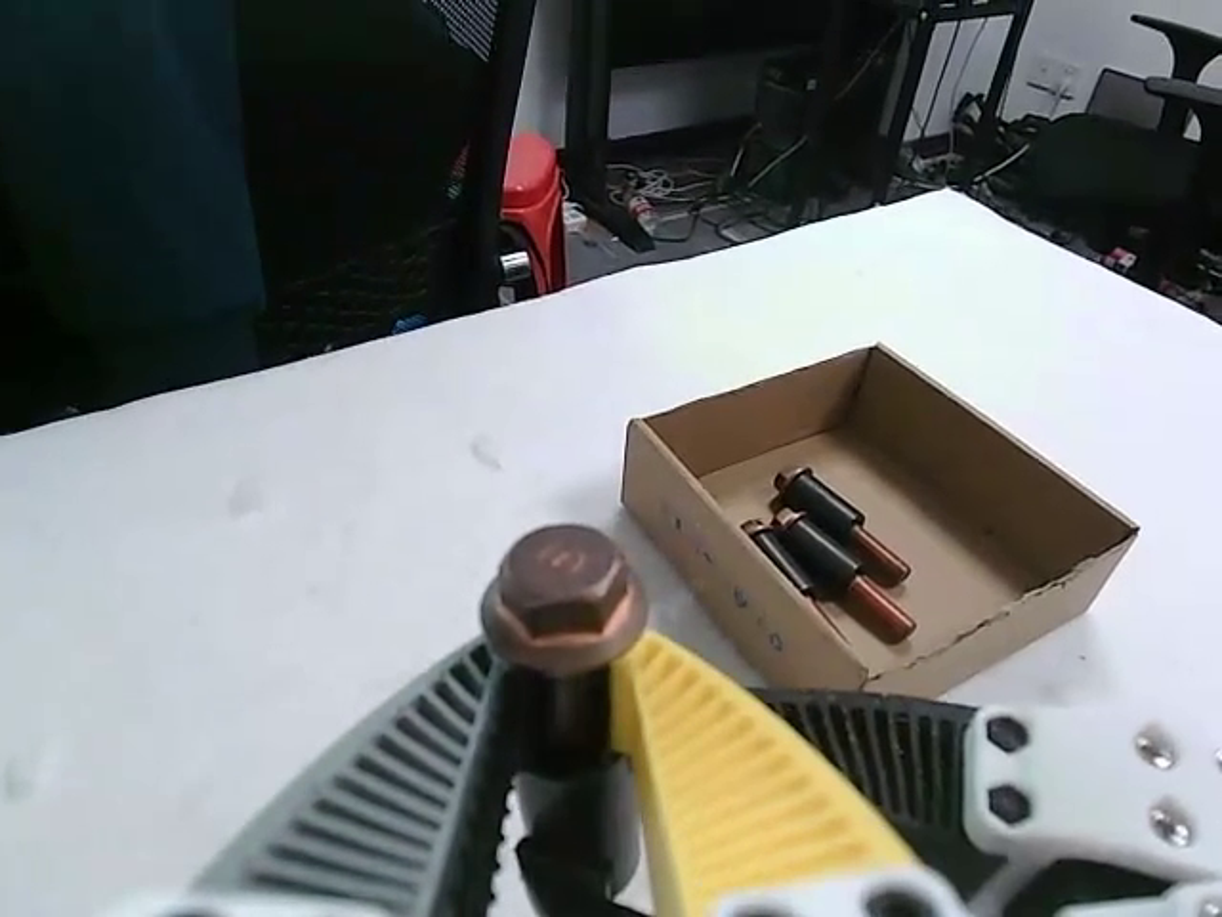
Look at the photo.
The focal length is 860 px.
**From the camera's own point of view, is the cardboard box at x=1012, y=549 toward its right or left?**
right

**If a lid made to fit the copper hex-head bolt at x=562, y=612 were put over the cardboard box at x=1012, y=549, would it be too small?**
yes

**The cardboard box at x=1012, y=549 never gets reached by a sideways scan starting at the image centre if the scan goes which way, left or right?**
left

